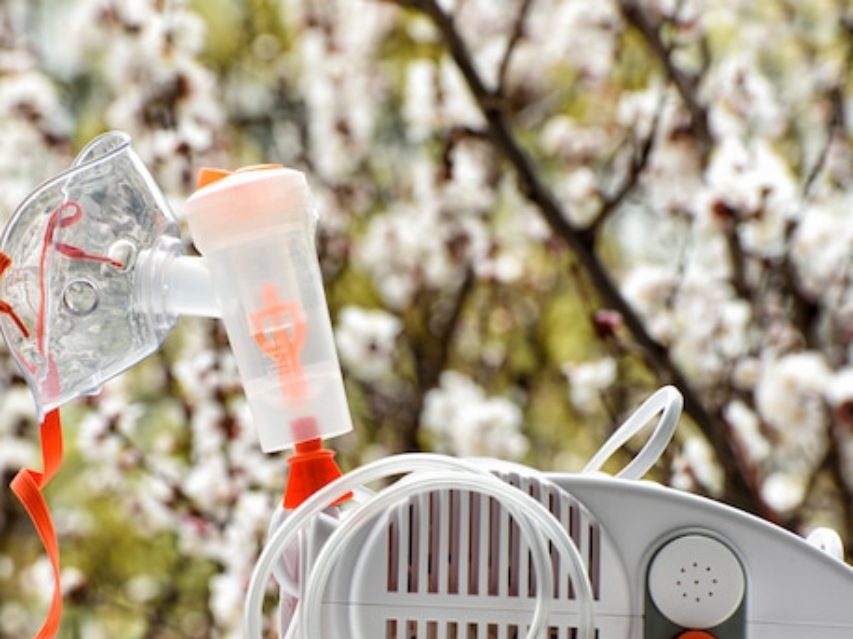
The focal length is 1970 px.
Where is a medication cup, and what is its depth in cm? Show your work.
Pixel: (272, 300)
Endpoints: (239, 170), (306, 438)
Size in the image = √((306 − 239)² + (438 − 170)²) = 276 px
True size ≈ 9.2 cm
Depth = focal length × true size / size in the image = 1970 × 9.2 / 276 = 65.7 cm
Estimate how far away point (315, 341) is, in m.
0.66
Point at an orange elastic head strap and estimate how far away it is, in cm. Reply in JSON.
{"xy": [17, 487], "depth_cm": 66.6}
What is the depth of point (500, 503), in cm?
63.9
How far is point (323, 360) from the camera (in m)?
0.66
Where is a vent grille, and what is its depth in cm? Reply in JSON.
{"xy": [487, 606], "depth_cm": 63.6}
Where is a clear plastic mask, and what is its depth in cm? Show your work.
Pixel: (84, 274)
Endpoints: (40, 416), (121, 133)
Size in the image = √((121 − 40)² + (416 − 133)²) = 294 px
True size ≈ 10.1 cm
Depth = focal length × true size / size in the image = 1970 × 10.1 / 294 = 67.7 cm
